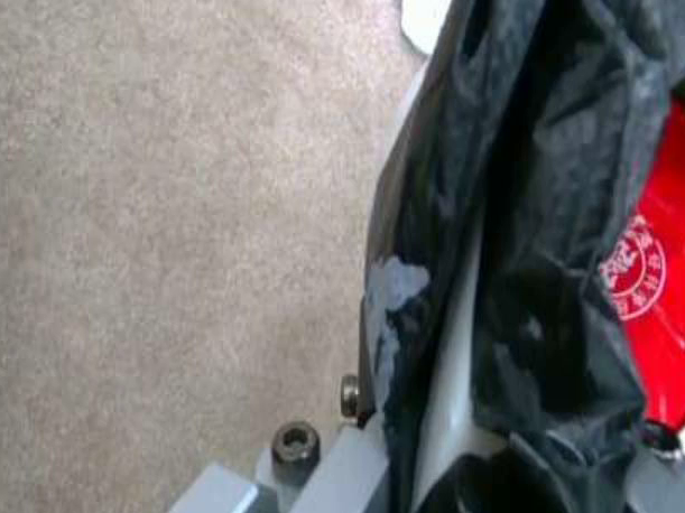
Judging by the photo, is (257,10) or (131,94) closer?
(131,94)

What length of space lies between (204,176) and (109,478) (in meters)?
0.187

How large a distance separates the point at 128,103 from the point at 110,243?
9.1cm

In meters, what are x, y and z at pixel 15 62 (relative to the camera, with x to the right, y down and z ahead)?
(-0.231, -0.103, 0.407)

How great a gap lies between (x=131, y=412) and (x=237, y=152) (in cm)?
18.5

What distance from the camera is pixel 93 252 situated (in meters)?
0.395

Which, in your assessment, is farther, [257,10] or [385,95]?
[385,95]

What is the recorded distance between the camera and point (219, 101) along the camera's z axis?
1.584 feet

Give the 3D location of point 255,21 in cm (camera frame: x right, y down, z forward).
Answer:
(-8.1, -16.7, 53.0)

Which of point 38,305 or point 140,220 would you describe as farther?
point 140,220

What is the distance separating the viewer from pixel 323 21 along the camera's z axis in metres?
0.577

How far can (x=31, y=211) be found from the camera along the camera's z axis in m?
0.383

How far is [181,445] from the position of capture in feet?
1.265

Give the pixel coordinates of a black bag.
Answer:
(564,154)

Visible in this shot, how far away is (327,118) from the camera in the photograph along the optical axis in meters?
0.543

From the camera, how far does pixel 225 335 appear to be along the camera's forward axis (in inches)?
16.74

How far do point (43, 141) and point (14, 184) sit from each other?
3.2 centimetres

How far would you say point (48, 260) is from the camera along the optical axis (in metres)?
0.379
